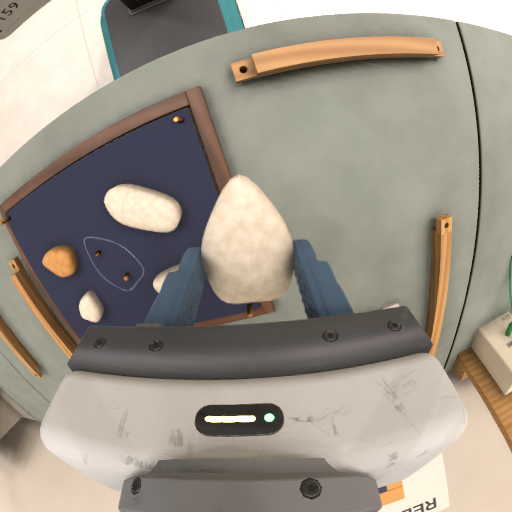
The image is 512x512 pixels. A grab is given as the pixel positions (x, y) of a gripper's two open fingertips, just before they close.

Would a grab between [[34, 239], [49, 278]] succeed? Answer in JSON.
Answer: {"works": false, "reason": "misses"}

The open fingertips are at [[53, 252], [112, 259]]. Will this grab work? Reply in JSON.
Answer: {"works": false, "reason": "finger_hits_object"}

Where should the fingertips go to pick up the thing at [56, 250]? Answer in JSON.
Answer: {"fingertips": [[54, 238], [67, 279]]}

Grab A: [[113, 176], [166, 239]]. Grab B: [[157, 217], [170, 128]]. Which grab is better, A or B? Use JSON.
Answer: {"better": "A", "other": "finger_hits_object"}

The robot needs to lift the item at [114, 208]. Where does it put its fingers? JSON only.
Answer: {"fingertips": [[139, 234], [148, 176]]}

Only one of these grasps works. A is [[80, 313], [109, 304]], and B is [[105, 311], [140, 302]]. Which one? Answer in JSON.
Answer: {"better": "A", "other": "misses"}

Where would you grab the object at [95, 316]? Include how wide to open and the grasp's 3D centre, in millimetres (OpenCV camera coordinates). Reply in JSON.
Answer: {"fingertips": [[76, 297], [110, 311]], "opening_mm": 52, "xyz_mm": [-205, 61, 280]}

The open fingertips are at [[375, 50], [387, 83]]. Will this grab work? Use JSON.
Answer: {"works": false, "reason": "finger_hits_object"}

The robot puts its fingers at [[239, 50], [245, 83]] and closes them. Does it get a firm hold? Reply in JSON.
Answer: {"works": false, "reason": "off_balance"}

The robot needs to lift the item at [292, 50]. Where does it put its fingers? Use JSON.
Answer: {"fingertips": [[335, 32], [348, 72]]}

